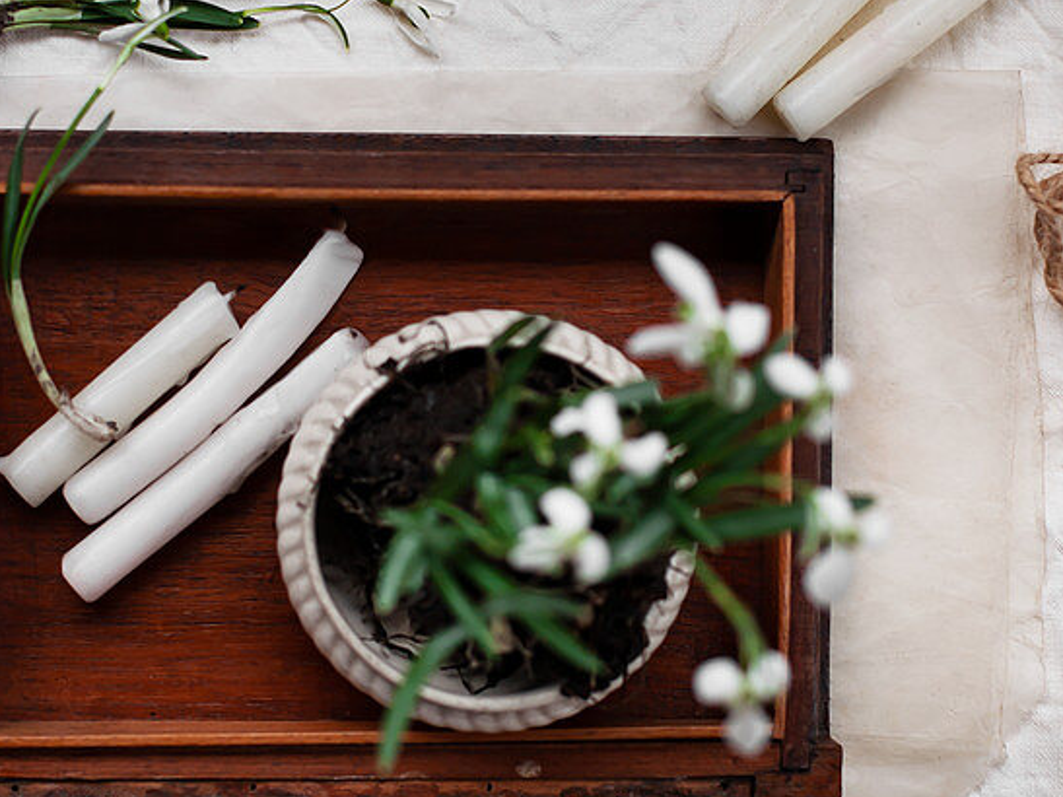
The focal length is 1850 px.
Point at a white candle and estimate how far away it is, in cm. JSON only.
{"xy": [206, 473], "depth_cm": 60.8}
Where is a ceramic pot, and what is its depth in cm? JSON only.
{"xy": [346, 593], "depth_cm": 57.2}
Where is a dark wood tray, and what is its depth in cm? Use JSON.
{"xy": [216, 586], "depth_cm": 62.6}
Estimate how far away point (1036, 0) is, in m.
0.653
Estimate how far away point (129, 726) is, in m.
0.619
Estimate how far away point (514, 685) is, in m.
0.569
